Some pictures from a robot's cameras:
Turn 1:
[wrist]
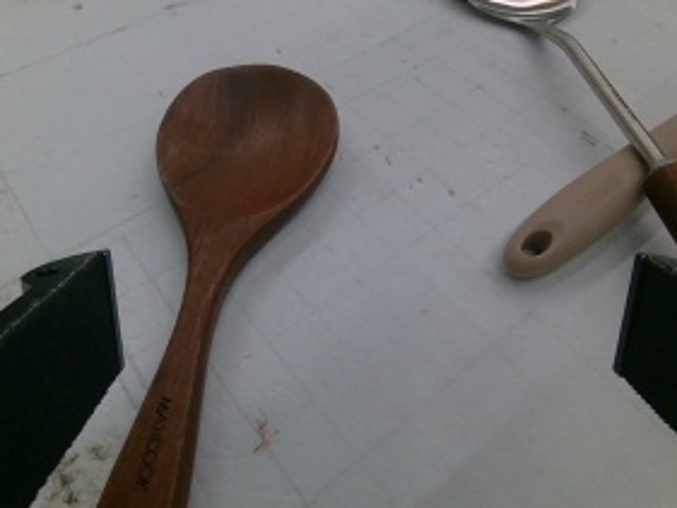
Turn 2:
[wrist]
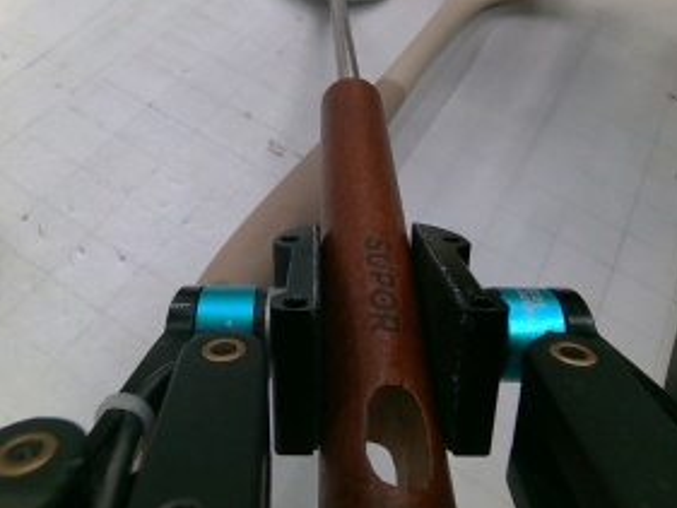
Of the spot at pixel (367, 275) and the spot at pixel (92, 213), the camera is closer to the spot at pixel (367, 275).
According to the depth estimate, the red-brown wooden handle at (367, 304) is 0.083 m from the camera.
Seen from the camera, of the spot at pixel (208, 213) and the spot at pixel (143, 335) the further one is the spot at pixel (208, 213).
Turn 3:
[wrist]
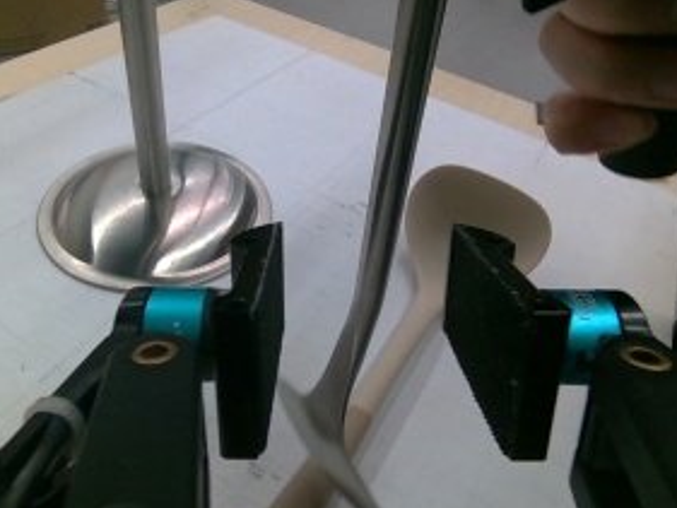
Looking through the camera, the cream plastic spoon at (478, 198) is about 0.325 m away.
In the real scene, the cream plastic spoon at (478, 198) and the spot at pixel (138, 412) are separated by 0.294 m, point to point.
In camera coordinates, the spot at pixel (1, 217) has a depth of 0.318 m.
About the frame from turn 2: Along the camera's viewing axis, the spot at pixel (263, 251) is 0.168 m out.
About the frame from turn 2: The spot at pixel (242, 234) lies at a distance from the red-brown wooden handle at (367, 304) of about 0.097 m.
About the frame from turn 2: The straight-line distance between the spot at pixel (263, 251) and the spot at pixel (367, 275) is 0.086 m.
